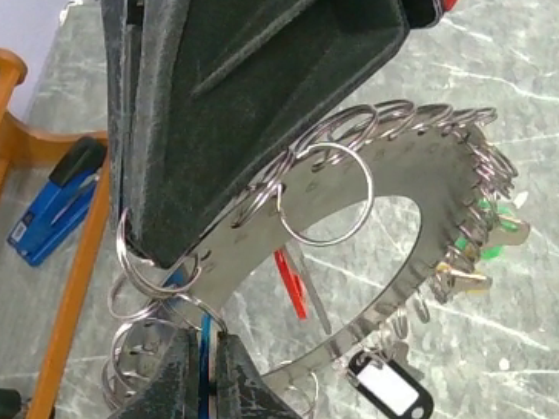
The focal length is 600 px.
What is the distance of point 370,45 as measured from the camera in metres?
0.147

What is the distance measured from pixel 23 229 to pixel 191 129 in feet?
1.827

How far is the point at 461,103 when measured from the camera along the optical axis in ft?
1.934

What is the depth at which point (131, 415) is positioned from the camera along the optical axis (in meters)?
0.089

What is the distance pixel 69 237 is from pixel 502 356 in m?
0.450

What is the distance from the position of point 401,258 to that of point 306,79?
398 mm

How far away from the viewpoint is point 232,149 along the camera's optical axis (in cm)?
13.3

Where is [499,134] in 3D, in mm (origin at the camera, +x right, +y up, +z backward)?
(193, 65, -560)

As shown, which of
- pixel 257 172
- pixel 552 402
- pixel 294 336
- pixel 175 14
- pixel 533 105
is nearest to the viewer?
pixel 175 14

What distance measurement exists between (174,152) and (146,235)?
0.018 metres

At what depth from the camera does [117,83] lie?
126 millimetres

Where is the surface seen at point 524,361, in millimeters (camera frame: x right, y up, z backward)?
(180, -113, -452)

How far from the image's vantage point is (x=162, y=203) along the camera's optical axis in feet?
0.401

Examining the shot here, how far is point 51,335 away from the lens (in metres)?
0.556

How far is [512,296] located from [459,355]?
6.2 cm

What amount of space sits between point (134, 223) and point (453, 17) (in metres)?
0.596

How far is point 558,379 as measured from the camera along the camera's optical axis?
0.439 metres

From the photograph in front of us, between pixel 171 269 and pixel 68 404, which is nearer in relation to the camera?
pixel 171 269

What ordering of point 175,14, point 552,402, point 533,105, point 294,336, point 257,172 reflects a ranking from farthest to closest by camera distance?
point 533,105 > point 294,336 > point 552,402 > point 257,172 > point 175,14

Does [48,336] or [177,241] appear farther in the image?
[48,336]

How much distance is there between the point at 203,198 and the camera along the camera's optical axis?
12.9 cm

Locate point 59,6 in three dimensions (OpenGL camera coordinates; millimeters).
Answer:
(-325, 299, -889)

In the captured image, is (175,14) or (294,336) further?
(294,336)
